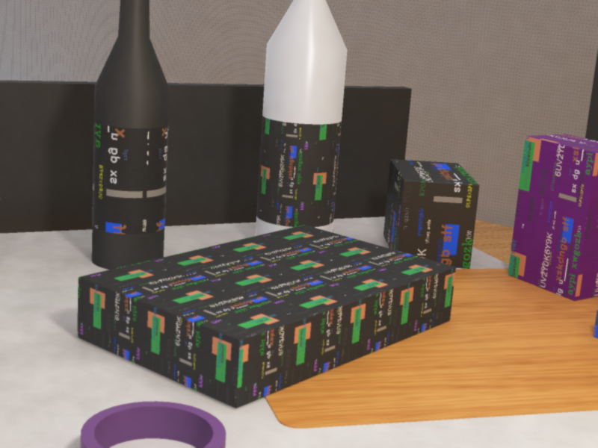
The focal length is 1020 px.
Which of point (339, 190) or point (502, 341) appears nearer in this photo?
point (502, 341)

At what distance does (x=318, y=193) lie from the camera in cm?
111.4

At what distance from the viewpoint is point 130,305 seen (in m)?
0.808

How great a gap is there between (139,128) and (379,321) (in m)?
0.326

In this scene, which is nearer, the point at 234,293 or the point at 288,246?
the point at 234,293

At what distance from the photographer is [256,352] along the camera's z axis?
2.459 ft

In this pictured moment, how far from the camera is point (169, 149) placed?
126.3 centimetres

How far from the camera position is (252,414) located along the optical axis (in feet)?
2.442

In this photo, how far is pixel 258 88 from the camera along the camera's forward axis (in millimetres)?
1290

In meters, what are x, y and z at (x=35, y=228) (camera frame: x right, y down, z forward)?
(-0.316, 0.006, 1.220)

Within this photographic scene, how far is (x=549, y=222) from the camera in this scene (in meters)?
1.071

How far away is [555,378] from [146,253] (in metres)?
0.438

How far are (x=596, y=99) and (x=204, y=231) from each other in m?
0.615

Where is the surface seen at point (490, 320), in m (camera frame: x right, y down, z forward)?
(0.184, 0.093, 0.976)

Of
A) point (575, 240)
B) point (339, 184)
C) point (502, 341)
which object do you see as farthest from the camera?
point (339, 184)

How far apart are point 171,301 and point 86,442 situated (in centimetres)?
18.8

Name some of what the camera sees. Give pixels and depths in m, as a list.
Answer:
- box (558, 216): 1.061 m

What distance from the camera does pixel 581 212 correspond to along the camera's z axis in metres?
1.035
